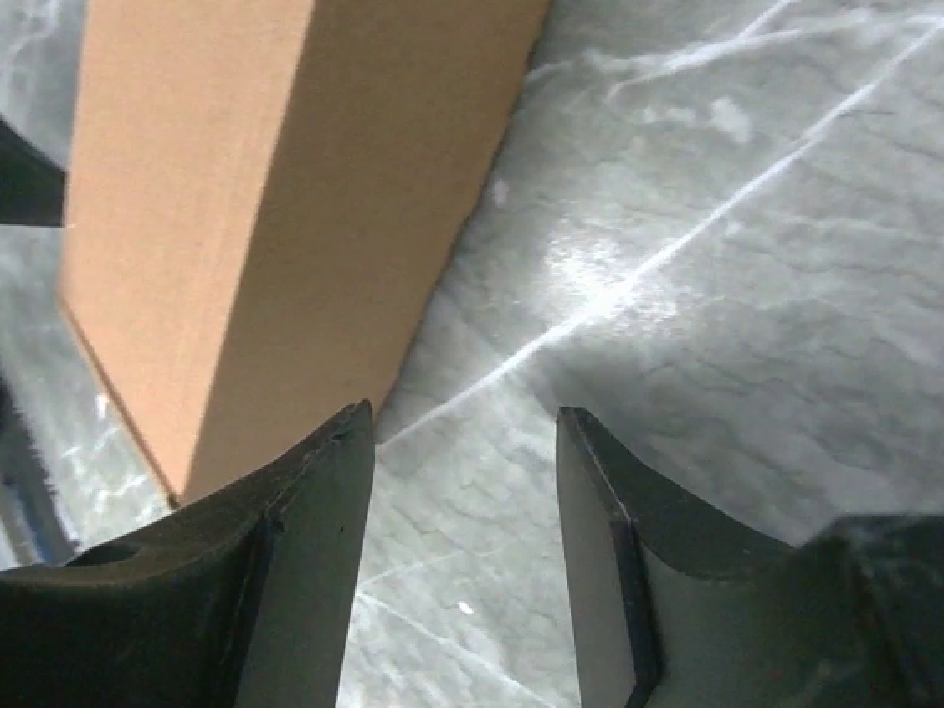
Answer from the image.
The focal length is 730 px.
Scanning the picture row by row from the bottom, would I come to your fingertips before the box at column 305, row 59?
Yes.
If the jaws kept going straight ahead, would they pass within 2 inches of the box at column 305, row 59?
no
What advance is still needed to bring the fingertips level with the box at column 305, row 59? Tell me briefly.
1.4 inches from the fingertips.
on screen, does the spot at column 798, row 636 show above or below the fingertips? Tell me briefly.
The spot at column 798, row 636 appears below the fingertips in the 2D image.
